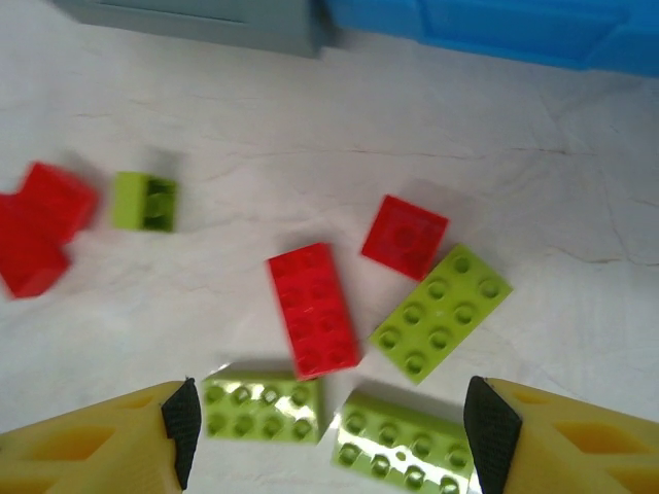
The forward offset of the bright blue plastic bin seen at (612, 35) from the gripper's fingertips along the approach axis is 9.4 centimeters.
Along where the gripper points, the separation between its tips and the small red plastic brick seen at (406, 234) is 10.3 centimeters.
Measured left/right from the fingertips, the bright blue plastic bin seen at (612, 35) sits 10.0 centimeters to the right.
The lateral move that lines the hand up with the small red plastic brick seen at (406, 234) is 3.6 centimeters to the right.
